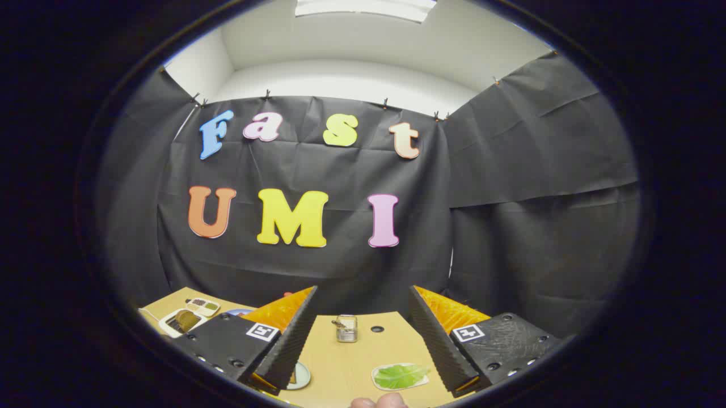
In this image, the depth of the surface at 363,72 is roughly 107.5 centimeters.
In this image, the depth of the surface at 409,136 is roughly 103.8 centimeters.
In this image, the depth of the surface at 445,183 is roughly 102.0 centimeters.
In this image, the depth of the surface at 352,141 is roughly 96.0 centimeters.
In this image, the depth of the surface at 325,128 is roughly 92.9 centimeters.
